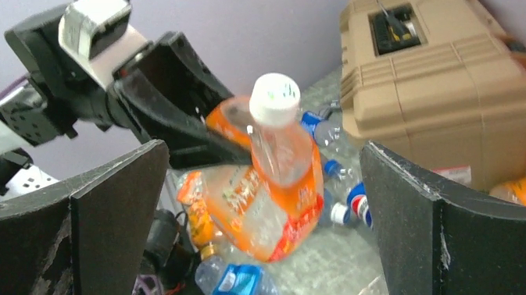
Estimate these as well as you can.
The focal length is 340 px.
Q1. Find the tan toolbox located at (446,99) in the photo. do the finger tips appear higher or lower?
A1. Lower

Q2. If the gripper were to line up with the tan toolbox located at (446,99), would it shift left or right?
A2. Right

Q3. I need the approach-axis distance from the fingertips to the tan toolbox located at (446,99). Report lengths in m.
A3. 0.190 m

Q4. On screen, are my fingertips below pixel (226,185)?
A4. No

